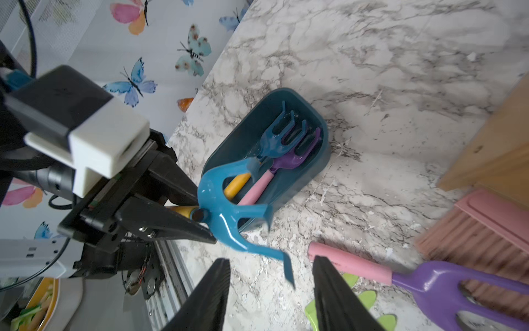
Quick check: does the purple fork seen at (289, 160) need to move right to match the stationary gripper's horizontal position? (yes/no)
no
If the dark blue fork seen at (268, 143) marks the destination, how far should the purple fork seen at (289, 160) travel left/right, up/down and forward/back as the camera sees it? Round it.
left: 4 centimeters; up: 3 centimeters; forward: 2 centimeters
